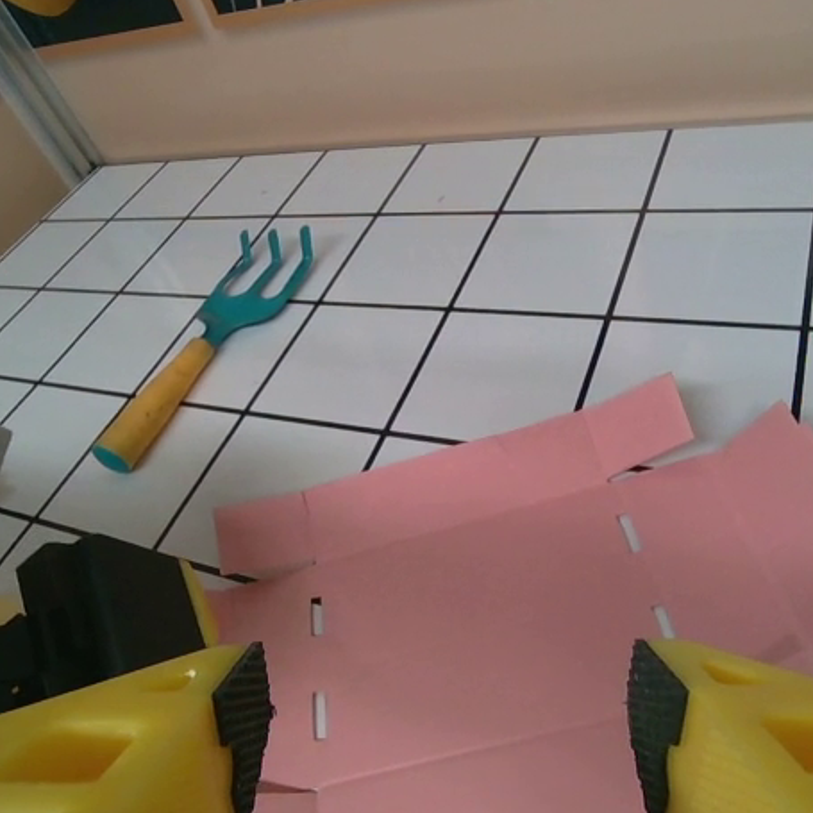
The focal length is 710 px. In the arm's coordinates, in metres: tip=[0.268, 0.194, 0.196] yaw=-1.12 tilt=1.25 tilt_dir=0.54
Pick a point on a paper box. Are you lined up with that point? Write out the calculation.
Paper box: at (540, 576)
Going straight down, the gripper lands: below the picture
Gap right in the picture ≈ -0.007 m
Gap up in the picture ≈ 0.126 m
Picture right, in the arm's axes = (cos(yaw), sin(yaw)) = (cos(-1.12), sin(-1.12)) = (0.436, -0.900)
Picture up, in the arm's axes = (-sin(yaw), cos(yaw)) = (0.900, 0.436)
Move = gap right × picture right + gap up × picture up = -0.007 × (0.436, -0.900) + 0.126 × (0.900, 0.436) = (0.110, 0.061) m
Target = tip + move = (0.268, 0.194) + (0.110, 0.061) = (0.378, 0.255) m
Length of the move = √(0.110² + 0.061²) = 0.126 m
Lined up (within 0.02 m)? 0.126 ≥ 0.02, so no
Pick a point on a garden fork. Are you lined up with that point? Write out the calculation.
Garden fork: at (202, 351)
Going straight down, the gripper lands: below the picture
Gap right in the picture ≈ -0.204 m
Gap up in the picture ≈ 0.319 m
Picture right, in the arm's axes = (cos(yaw), sin(yaw)) = (cos(-1.12), sin(-1.12)) = (0.436, -0.900)
Picture up, in the arm's axes = (-sin(yaw), cos(yaw)) = (0.900, 0.436)
Move = gap right × picture right + gap up × picture up = -0.204 × (0.436, -0.900) + 0.319 × (0.900, 0.436) = (0.198, 0.323) m
Target = tip + move = (0.268, 0.194) + (0.198, 0.323) = (0.466, 0.517) m
Length of the move = √(0.198² + 0.323²) = 0.379 m
Lined up (within 0.02 m)? 0.379 ≥ 0.02, so no
